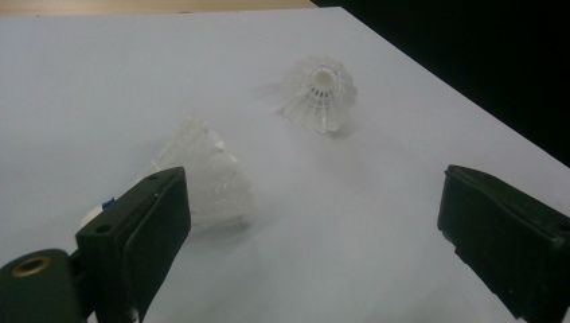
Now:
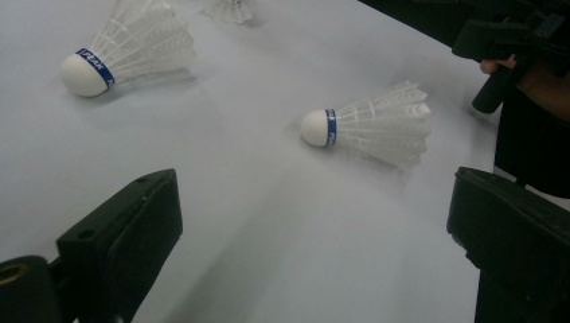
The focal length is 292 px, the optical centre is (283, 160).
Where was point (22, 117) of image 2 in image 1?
hidden
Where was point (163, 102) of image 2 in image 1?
[197, 269]
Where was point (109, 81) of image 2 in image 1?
hidden
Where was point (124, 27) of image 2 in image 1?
hidden
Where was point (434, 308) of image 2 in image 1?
out of view
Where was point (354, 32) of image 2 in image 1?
[463, 152]
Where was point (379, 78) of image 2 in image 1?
hidden
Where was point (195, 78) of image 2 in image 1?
[248, 226]
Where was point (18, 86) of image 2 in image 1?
[34, 225]
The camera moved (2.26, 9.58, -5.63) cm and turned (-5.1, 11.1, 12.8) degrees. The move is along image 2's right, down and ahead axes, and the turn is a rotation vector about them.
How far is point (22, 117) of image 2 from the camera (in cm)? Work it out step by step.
In image 1: hidden, so can't triangulate
Depth by eye ~ 16.5 cm
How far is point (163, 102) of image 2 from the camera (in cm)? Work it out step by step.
In image 1: (197, 269)
Lens distortion: small
Without the rotation = (197, 269) rotated by (5.1, -11.1, -12.8) degrees = (161, 270)
Disparity in y = 270 - 102 = 168 px
Pixels from centre = 270 - 160 = 110 px
Depth = (focal length * move down - pixels from centre * move ahead) / disparity = (292 * 9.58 - 110 * (-5.63)) / 168 = (2797.36 - (-619.3)) / 168 = 3416.66 / 168 = 20.3 cm
